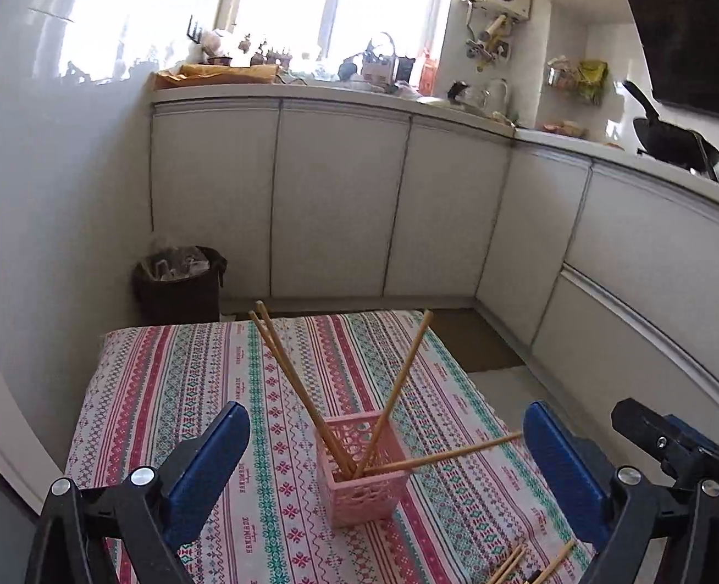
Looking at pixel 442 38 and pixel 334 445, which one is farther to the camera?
pixel 442 38

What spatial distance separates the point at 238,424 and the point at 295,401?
1.164 feet

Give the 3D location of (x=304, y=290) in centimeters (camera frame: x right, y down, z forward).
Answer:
(-18.9, -0.7, 116.3)

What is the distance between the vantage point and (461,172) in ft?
3.530

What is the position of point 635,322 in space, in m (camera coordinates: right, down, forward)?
(0.665, 0.064, 0.618)

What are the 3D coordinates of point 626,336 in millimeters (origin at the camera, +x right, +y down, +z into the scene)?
(660, 101, 644)

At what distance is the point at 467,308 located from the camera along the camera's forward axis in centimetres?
137.1

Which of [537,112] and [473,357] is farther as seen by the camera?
[537,112]

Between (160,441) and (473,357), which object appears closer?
(160,441)

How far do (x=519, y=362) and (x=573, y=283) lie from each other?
0.388 metres

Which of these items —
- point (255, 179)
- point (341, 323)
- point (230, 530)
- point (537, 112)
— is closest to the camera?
point (230, 530)

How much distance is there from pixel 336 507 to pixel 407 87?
153.7 cm

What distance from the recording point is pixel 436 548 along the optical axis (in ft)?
0.870

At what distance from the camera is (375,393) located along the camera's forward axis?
1.542ft

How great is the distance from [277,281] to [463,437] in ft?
2.807

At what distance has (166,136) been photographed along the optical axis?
0.812m

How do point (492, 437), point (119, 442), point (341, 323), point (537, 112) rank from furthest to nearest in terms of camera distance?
point (537, 112) > point (341, 323) > point (492, 437) > point (119, 442)

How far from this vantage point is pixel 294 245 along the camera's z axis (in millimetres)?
1075

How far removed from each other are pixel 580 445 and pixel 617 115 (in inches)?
65.21

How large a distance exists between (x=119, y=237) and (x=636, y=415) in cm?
96.4

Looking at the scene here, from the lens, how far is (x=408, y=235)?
1.150 metres

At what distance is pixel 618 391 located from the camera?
654 millimetres

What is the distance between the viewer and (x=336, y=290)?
1192mm
